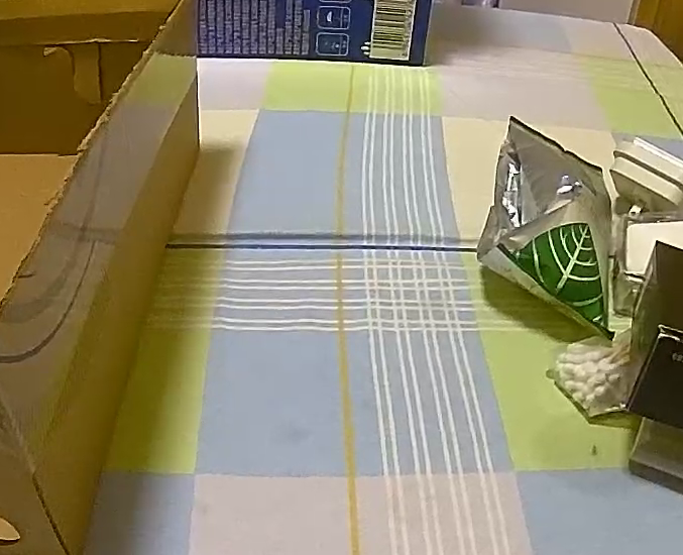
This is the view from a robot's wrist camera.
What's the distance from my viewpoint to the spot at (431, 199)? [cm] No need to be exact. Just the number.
50
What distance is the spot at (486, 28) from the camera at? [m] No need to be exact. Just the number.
0.76
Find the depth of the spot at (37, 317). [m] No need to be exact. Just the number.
0.24
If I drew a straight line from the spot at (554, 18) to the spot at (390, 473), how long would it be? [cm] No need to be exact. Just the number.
67
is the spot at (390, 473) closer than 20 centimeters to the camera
no
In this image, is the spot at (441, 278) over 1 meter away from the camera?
no
